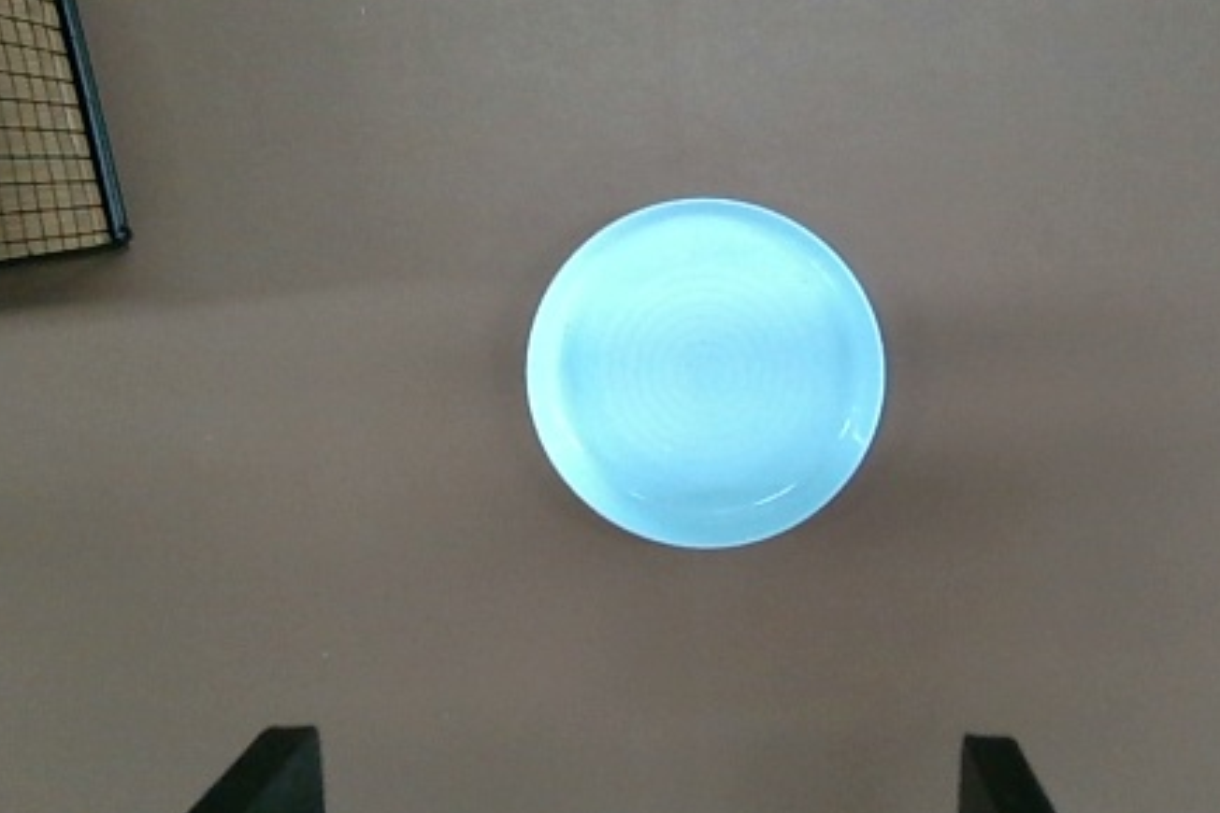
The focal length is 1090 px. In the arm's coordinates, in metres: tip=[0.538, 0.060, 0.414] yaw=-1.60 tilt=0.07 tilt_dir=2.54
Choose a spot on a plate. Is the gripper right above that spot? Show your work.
Plate: at (702, 360)
Where the gripper would land: (728, 339)
Offset right in the picture ≈ -0.014 m
Offset up in the picture ≈ -0.011 m
Picture right, in the arm's axes = (cos(yaw), sin(yaw)) = (cos(-1.60), sin(-1.60)) = (-0.029, -1.000)
Picture up, in the arm's axes = (-sin(yaw), cos(yaw)) = (1.000, -0.029)
Move = offset right * picture right + offset up * picture up = -0.014 * (-0.029, -1.000) + (-0.011) * (1.000, -0.029) = (-0.011, 0.014) m
New position = tip + move = (0.538, 0.060) + (-0.011, 0.014) = (0.527, 0.074) m
Length of the move = sqrt((-0.011)^2 + 0.014^2) = 0.018 m
Lined up (within 0.02 m)? 0.018 < 0.02, so yes
